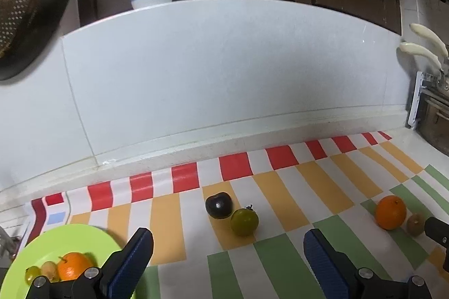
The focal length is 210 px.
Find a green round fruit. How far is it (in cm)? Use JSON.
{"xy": [244, 219], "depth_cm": 20.3}
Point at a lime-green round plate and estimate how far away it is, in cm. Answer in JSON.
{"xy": [79, 238], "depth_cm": 19.4}
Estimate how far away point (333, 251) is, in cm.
8.3
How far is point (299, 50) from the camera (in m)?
0.26
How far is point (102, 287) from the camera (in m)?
0.06
